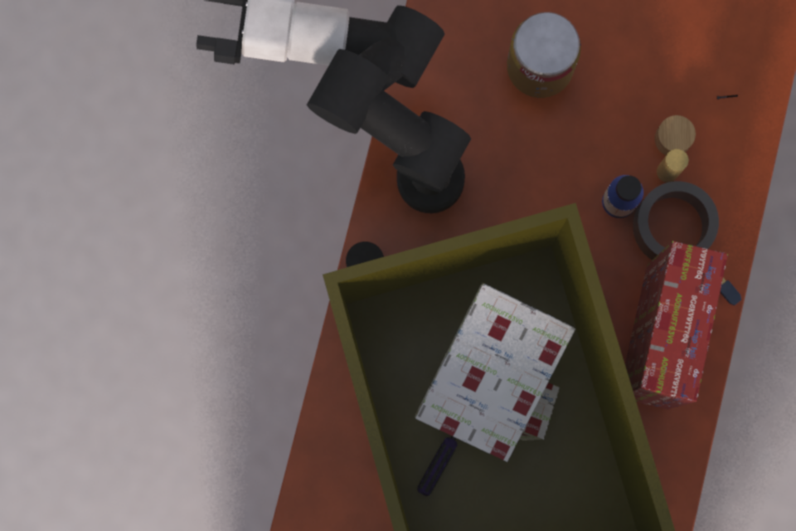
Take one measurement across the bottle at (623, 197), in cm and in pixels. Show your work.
Actual size ≈ 4.2 cm
Opposite edges: (609, 185), (636, 207)
Size in pixels = √((636 − 609)² + (207 − 185)²) = 35 px
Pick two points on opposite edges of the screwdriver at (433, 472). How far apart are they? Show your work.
Actual size ≈ 8.0 cm
Opposite edges: (422, 493), (453, 436)
Size in pixels = √((453 − 422)² + (493 − 436)²) = 65 px
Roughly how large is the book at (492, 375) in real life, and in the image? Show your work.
Actual size ≈ 17.7 cm
Opposite edges: (461, 439), (528, 305)
Size in pixels = √((528 − 461)² + (439 − 305)²) = 150 px
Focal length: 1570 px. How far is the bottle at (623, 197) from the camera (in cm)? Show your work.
Depth = focal length × actual size ÷ size in pixels = 1570 × 4.2 ÷ 35 = 188.4 cm
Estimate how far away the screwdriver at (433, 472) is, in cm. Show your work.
Depth = focal length × actual size ÷ size in pixels = 1570 × 8.0 ÷ 65 = 193.2 cm
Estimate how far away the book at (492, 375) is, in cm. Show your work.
Depth = focal length × actual size ÷ size in pixels = 1570 × 17.7 ÷ 150 = 185.3 cm
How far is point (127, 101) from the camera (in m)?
2.687
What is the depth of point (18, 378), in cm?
262.5
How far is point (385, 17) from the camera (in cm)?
270.2
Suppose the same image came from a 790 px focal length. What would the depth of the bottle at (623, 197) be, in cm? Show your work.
Depth = focal length × actual size ÷ size in pixels = 790 × 4.2 ÷ 35 = 94.8 cm
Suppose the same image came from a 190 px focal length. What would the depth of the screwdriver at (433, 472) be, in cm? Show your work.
Depth = focal length × actual size ÷ size in pixels = 190 × 8.0 ÷ 65 = 23.4 cm
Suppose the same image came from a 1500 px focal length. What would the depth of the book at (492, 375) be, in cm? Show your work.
Depth = focal length × actual size ÷ size in pixels = 1500 × 17.7 ÷ 150 = 177.0 cm
